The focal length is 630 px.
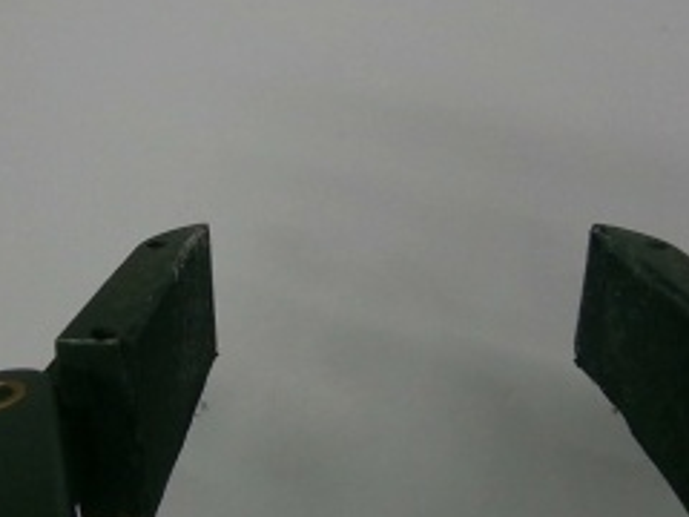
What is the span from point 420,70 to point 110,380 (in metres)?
0.130

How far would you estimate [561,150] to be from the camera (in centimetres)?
15.2

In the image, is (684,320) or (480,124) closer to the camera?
(684,320)

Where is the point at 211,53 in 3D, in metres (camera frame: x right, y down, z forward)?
(-0.038, -0.059, 0.177)

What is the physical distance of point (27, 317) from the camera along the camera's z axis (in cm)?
13.5

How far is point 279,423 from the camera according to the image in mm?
121

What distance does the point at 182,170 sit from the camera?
0.154 m

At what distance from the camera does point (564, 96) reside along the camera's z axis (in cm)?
16.2

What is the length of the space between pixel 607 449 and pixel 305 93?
111 mm

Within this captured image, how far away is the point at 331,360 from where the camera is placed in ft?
0.416

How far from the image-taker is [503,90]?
0.164 meters

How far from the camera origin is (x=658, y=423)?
78mm

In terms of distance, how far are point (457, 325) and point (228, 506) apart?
0.056 metres

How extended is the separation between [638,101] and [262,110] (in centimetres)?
9.8

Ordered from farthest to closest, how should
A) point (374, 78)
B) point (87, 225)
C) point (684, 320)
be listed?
point (374, 78), point (87, 225), point (684, 320)

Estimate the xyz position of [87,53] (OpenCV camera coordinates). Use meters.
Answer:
(-0.075, -0.060, 0.179)

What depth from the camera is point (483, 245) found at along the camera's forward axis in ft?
0.457

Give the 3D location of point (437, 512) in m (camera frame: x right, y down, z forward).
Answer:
(0.016, 0.044, 0.111)

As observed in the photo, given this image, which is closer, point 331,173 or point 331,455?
point 331,455

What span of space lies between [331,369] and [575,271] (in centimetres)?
5.7

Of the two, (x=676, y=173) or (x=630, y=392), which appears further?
(x=676, y=173)

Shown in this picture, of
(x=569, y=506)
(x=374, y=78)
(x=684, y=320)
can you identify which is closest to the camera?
(x=684, y=320)

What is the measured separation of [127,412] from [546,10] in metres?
0.166
